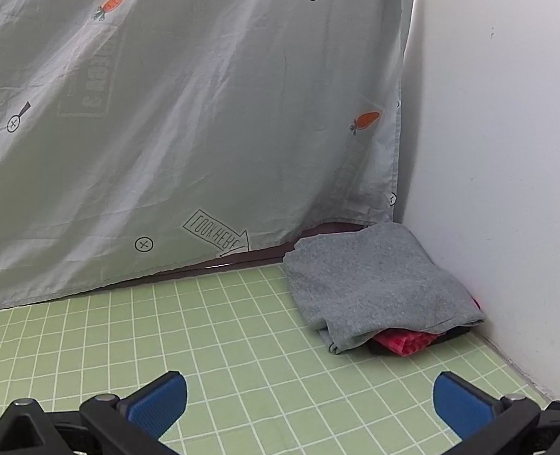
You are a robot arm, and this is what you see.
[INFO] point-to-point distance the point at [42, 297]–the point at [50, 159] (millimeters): 246
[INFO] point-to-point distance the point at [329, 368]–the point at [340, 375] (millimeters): 19
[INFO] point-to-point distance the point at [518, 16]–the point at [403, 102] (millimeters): 300
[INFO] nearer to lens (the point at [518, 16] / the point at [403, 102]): point at [518, 16]
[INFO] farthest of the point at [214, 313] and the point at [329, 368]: point at [214, 313]
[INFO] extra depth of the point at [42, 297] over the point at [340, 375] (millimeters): 128
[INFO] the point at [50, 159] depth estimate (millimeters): 519
